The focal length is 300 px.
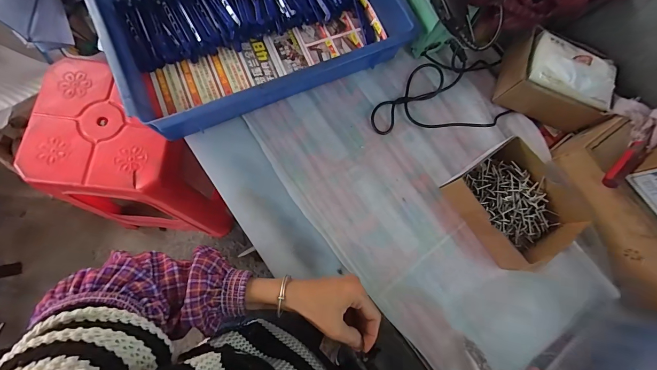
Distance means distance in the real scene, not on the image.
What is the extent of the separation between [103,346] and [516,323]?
0.531m

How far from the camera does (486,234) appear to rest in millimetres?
436

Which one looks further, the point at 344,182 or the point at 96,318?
the point at 344,182

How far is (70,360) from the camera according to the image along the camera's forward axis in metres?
0.187

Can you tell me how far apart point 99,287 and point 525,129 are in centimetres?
59.4

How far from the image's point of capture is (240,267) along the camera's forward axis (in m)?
1.007

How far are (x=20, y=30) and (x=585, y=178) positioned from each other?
3.502 feet

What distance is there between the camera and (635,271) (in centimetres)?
42.4

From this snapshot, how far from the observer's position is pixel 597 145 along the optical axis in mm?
405

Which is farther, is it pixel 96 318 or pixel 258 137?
pixel 258 137

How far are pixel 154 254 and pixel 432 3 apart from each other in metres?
0.491

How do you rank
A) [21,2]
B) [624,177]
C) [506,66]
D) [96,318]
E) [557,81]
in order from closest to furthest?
[96,318] → [624,177] → [557,81] → [506,66] → [21,2]

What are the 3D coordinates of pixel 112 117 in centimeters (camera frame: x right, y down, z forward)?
(-44.2, -13.7, 61.7)

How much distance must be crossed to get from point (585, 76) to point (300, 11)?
443mm

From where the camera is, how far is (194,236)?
1012mm

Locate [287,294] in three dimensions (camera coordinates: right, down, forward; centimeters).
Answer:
(-4.7, 12.7, 34.9)

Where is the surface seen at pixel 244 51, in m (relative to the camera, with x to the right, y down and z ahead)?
(-0.137, -0.220, 0.496)

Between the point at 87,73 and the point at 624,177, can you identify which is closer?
the point at 624,177

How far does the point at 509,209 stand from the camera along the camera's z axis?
0.440 m

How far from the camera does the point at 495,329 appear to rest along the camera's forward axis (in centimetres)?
49.1

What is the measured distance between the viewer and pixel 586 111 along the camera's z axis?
451 millimetres

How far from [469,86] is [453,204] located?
0.687 feet

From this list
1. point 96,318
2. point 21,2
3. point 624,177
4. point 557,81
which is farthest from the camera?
point 21,2
